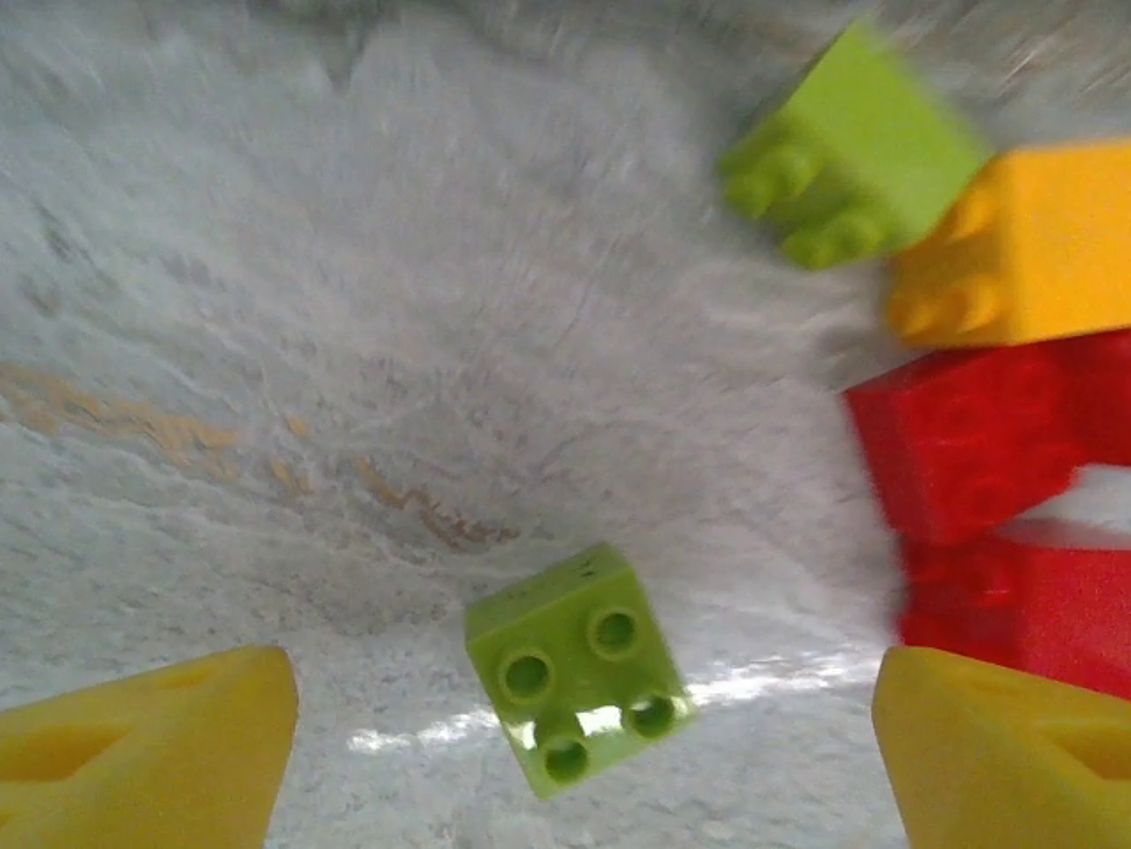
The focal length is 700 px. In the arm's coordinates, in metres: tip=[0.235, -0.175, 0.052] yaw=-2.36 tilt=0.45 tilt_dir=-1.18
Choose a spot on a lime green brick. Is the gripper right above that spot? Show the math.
Lime green brick: pixel (575, 664)
Going straight down, the gripper lands at: (557, 627)
Error right in the image ≈ 0.002 m
Error up in the image ≈ -0.006 m
Image right, in the arm's axes = (cos(yaw), sin(yaw)) = (cos(-2.36), sin(-2.36)) = (-0.710, -0.704)
Image up, in the arm's axes = (-sin(yaw), cos(yaw)) = (0.704, -0.710)
Move = error right × image right + error up × image up = 0.002 × (-0.710, -0.704) + (-0.006) × (0.704, -0.710) = (-0.006, 0.003) m
Target = tip + move = (0.235, -0.175) + (-0.006, 0.003) = (0.229, -0.172) m
Distance to move = √((-0.006)² + 0.003²) = 0.007 m
Lined up (within 0.02 m)? 0.007 < 0.02, so yes
